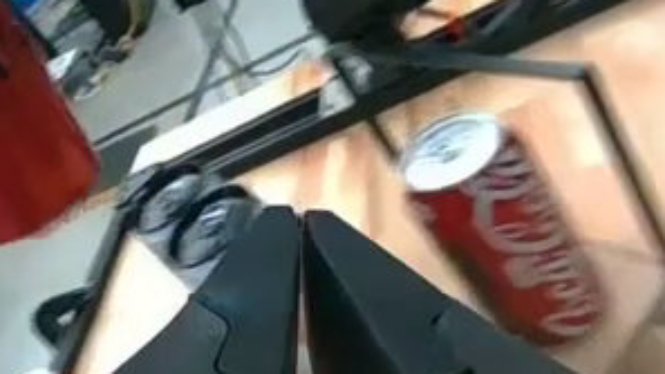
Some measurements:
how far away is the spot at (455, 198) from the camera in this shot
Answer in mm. 343 mm.
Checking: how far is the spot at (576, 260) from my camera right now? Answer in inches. 14.9 in.
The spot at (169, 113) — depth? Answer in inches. 131.0 in.
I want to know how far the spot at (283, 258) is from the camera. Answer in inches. 3.4 in.
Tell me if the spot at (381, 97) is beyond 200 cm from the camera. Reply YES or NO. NO.
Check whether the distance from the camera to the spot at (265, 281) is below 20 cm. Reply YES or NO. YES.
